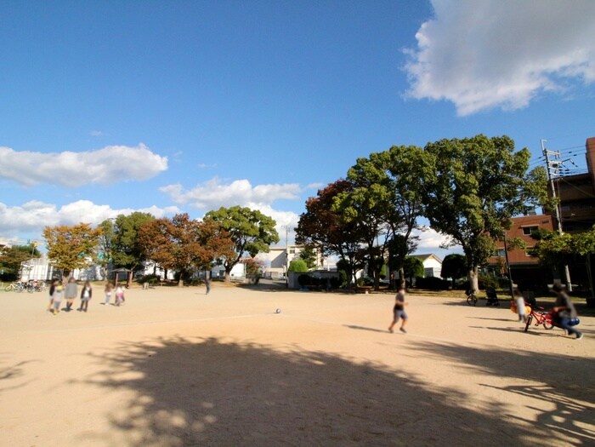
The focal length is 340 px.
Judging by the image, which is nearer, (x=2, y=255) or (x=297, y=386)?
(x=297, y=386)

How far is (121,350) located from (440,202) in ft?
83.8

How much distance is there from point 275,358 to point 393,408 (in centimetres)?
352

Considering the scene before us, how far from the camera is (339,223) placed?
3266 cm

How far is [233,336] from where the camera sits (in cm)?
1065

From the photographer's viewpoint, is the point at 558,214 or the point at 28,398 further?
the point at 558,214

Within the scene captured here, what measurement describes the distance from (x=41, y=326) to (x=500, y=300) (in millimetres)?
25518

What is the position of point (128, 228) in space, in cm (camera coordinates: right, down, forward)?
(-2591, 78, 5272)

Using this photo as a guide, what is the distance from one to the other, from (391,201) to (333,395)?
25748 millimetres

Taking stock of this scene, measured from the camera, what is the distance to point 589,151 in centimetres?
3441

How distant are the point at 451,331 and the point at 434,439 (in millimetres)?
8328

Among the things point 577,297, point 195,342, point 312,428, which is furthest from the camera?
point 577,297

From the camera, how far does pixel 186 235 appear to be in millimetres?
43000

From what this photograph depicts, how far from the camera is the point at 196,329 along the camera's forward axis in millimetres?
11945

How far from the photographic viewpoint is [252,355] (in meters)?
8.12

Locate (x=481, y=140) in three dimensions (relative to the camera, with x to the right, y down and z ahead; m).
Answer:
(14.62, -6.55, 27.28)

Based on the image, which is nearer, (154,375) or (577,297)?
(154,375)

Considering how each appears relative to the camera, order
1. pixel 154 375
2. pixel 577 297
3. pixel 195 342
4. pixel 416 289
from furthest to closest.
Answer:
pixel 416 289 → pixel 577 297 → pixel 195 342 → pixel 154 375

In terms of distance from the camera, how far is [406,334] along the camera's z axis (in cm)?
1092

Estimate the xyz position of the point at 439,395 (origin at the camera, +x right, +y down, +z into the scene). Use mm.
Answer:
(2255, 2719, 5438)

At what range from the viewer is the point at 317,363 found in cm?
737

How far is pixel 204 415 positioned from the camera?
464cm

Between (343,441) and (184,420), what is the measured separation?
209cm
